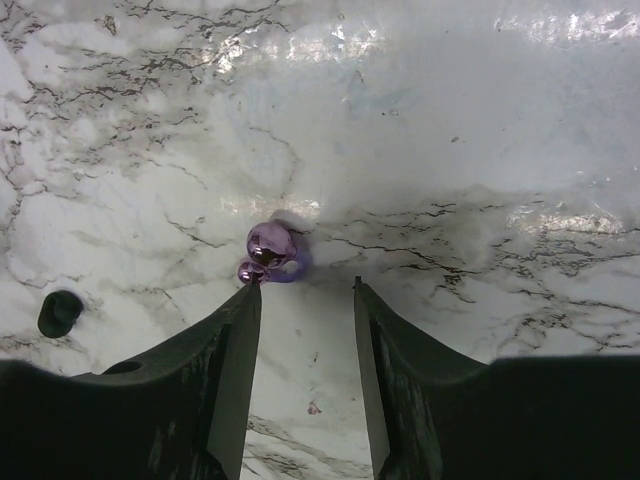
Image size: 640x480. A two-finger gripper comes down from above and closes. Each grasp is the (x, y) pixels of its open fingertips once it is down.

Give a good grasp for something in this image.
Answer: [[22, 306], [114, 318]]

